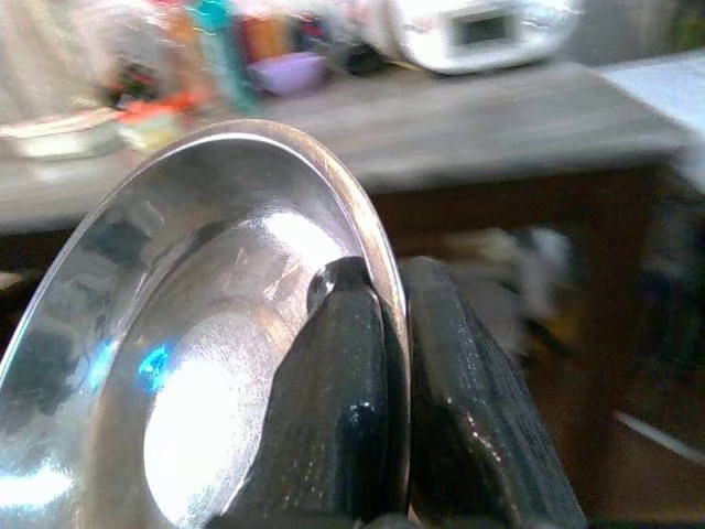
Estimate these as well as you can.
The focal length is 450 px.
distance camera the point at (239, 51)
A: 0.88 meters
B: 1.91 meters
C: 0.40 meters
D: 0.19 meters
A
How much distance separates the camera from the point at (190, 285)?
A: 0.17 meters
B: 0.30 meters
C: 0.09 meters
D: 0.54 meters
A
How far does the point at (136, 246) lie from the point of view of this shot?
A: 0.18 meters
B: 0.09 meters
A
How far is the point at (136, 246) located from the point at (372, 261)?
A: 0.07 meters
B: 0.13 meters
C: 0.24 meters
B
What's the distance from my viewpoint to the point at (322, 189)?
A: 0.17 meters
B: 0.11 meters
B
